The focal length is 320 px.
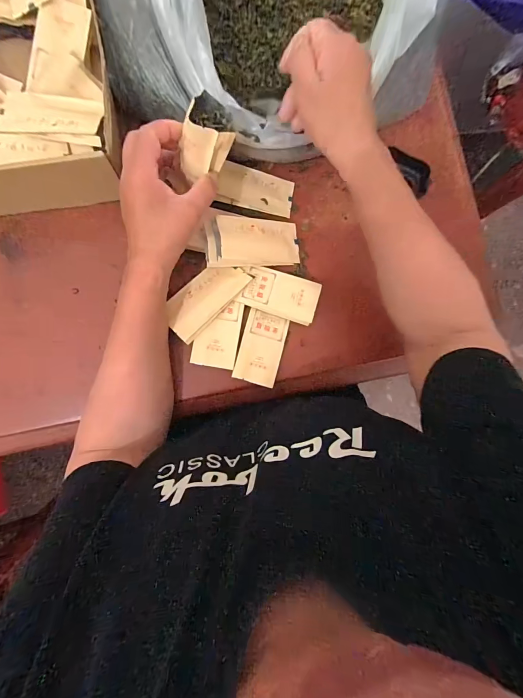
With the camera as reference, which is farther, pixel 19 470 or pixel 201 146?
pixel 19 470

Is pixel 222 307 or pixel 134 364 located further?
pixel 222 307

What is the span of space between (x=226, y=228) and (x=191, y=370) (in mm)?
171

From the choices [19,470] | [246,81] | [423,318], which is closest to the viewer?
[423,318]

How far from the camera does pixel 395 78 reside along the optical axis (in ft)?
1.242

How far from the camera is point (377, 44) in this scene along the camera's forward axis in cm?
33.1

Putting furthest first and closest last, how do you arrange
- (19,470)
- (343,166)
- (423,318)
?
(19,470) > (423,318) > (343,166)

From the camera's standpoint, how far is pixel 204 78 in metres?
0.292

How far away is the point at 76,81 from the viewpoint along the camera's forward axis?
36.4 cm

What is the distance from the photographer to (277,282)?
397 millimetres

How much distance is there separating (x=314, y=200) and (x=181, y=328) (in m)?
0.239

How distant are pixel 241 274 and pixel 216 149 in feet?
0.436

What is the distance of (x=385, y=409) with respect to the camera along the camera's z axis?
52.3cm

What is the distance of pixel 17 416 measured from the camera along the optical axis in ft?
1.263

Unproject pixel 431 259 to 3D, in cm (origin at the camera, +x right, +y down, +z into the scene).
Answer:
(16.3, -8.5, 30.8)

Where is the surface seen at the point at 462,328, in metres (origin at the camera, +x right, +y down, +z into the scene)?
(0.193, -0.019, 0.310)

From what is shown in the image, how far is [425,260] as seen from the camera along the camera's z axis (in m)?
0.310

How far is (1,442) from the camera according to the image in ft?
1.247

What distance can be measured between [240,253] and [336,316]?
142 mm

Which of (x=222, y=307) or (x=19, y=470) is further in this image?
(x=19, y=470)

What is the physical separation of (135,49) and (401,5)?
0.270 meters

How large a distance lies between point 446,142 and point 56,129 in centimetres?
50.2

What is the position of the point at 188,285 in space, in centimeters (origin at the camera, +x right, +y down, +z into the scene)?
(-8.8, -7.7, 38.8)
